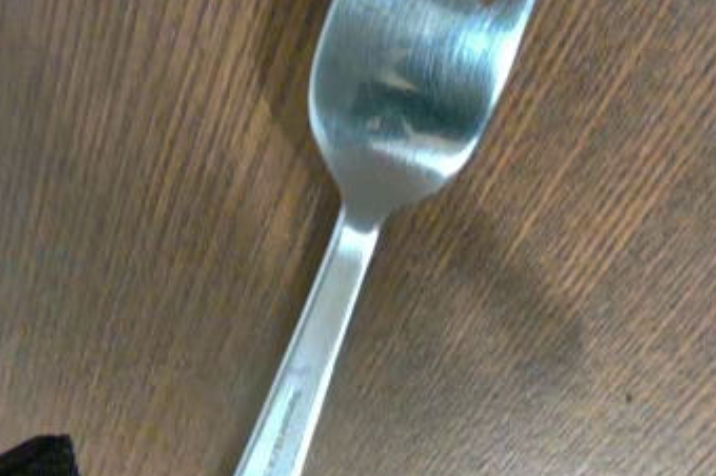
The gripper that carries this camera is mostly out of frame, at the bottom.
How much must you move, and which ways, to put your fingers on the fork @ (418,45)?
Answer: Right by 0.1 inches, up by 2.1 inches, forward by 1.0 inches
